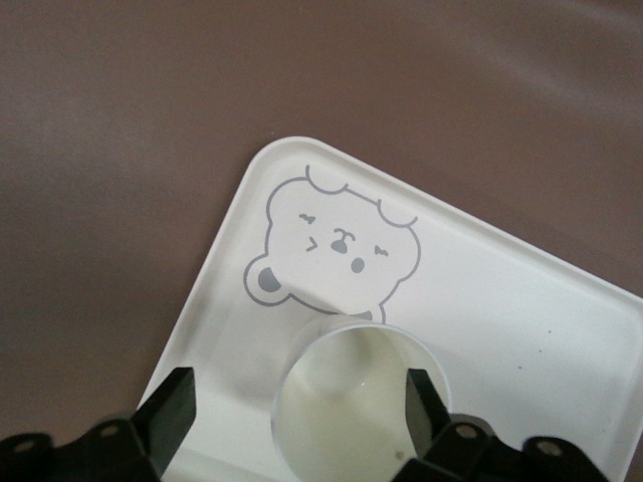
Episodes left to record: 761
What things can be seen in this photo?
A white cup, a pale tray, a brown surface and two black gripper fingers are in view.
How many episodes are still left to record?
761 episodes
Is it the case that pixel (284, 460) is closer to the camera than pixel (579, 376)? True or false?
True
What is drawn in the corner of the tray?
A grey line drawing of a cartoon bear's face is printed there.
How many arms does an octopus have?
Eight arms
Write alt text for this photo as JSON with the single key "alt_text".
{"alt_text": "A robot gripper's black fingers near a white cup on a pale tray, set on a brown surface."}
